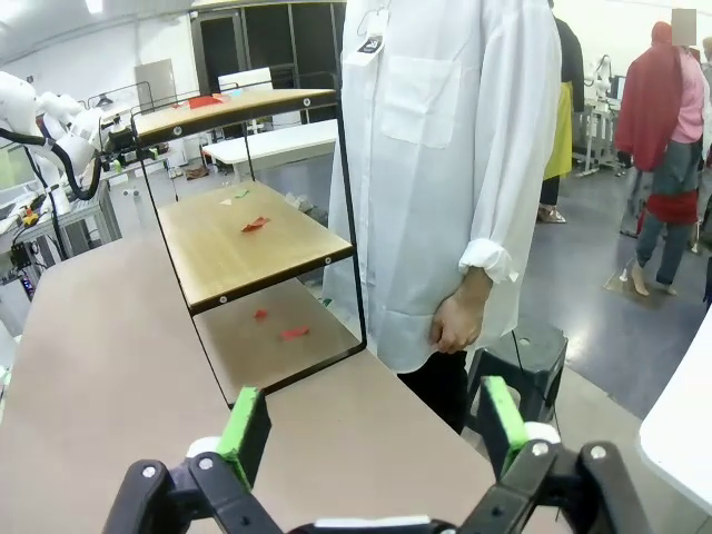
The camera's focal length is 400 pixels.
point (x=461, y=444) camera range ... 0.41 m.
sensor-to-point (x=257, y=18) distance ... 5.20 m.
sensor-to-point (x=340, y=414) distance ... 0.46 m.
more distant: point (x=605, y=115) or point (x=580, y=287) ... Point (x=605, y=115).
